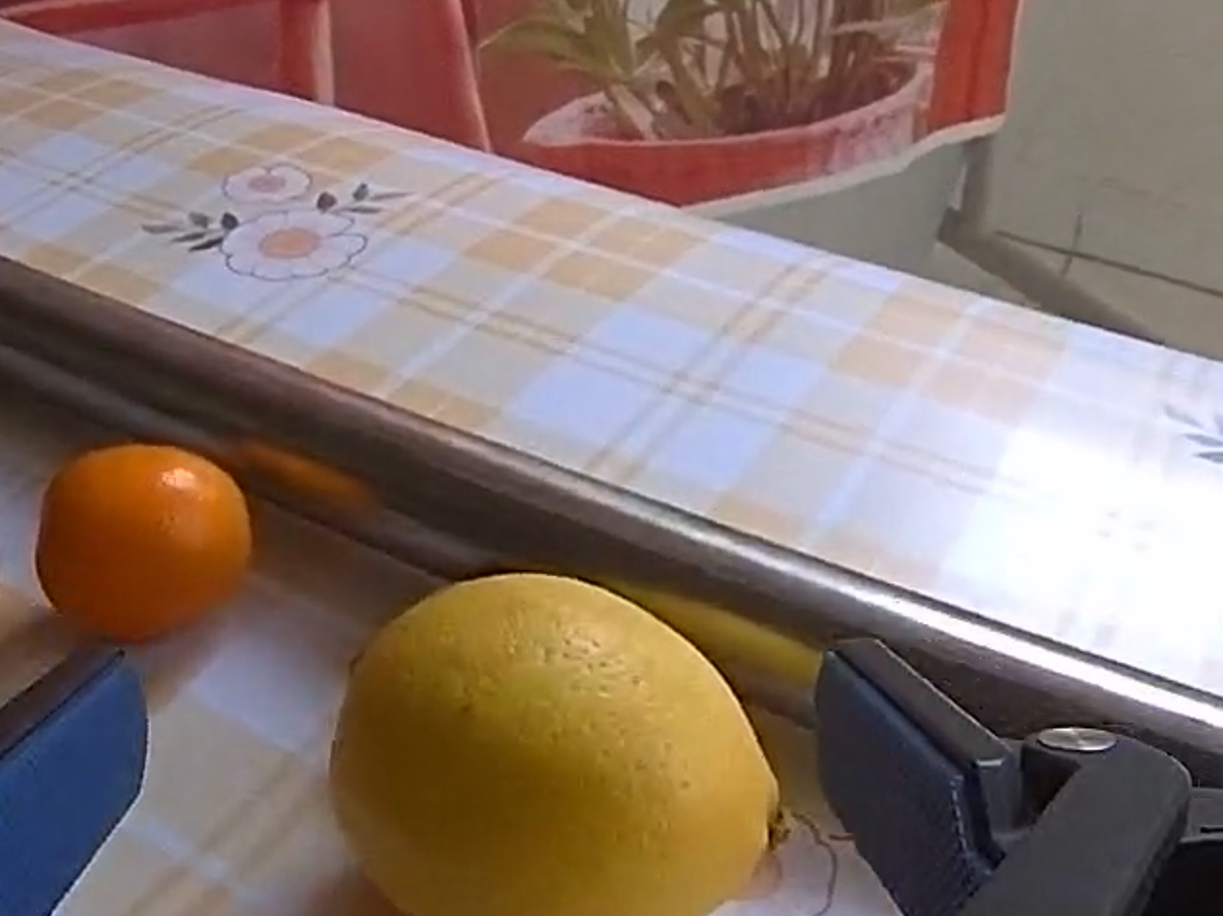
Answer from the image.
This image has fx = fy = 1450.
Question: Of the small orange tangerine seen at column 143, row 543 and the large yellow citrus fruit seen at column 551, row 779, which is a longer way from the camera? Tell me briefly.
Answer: The small orange tangerine, I'd say.

